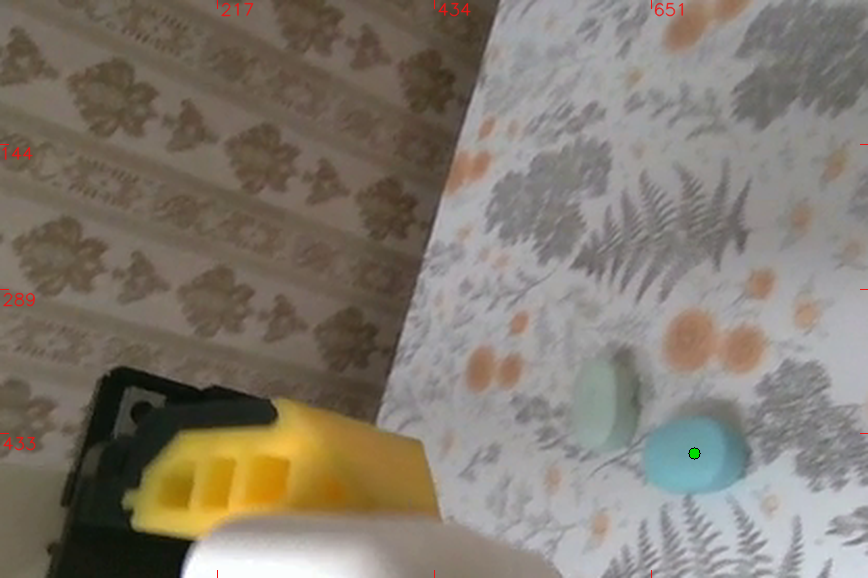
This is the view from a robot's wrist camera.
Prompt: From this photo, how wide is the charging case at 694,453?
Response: Maybe 4.2 cm.

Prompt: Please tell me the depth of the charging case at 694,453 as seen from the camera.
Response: The depth is 44.6 cm.

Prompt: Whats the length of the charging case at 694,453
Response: It measures roughly 5.9 cm.

